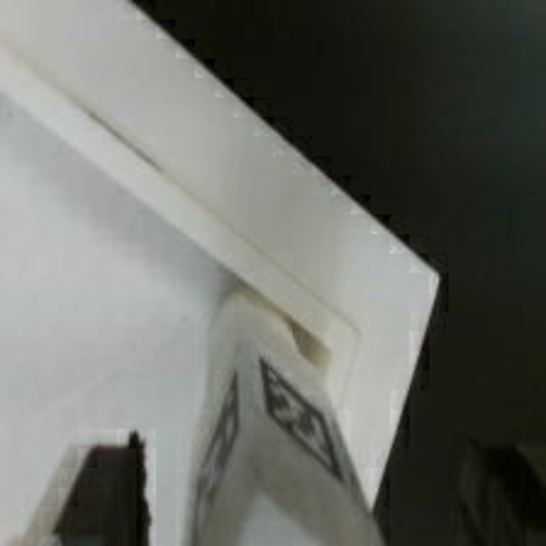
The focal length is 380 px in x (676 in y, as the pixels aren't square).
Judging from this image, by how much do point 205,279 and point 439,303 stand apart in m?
0.096

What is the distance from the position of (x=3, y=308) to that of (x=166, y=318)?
0.056 m

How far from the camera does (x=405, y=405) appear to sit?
163 mm

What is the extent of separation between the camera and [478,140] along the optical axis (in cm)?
15.5

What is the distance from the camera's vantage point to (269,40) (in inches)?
5.50

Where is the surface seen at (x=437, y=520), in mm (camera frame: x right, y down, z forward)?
(71, 63, 172)

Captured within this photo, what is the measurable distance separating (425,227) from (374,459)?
0.057 m

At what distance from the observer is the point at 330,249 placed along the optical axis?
0.125 m

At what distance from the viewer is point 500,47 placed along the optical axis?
0.500 ft

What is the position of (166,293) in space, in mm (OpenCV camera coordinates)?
(-41, 5, 144)

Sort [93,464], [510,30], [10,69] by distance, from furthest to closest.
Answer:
1. [510,30]
2. [10,69]
3. [93,464]

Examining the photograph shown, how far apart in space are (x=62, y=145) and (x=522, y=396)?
194 mm

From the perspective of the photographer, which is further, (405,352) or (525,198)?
(525,198)

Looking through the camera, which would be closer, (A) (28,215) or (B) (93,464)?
(B) (93,464)

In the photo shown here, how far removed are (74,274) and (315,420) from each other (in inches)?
3.67

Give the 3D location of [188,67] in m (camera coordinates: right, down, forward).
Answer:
(-0.026, -0.033, 0.113)

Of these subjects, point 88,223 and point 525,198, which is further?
point 525,198

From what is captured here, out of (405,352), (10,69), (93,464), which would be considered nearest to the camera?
(93,464)

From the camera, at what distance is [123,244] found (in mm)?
139

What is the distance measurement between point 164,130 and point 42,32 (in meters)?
0.035

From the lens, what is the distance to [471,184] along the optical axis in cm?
15.7

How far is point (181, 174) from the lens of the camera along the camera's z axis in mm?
116

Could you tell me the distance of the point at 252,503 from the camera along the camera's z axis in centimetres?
6.4
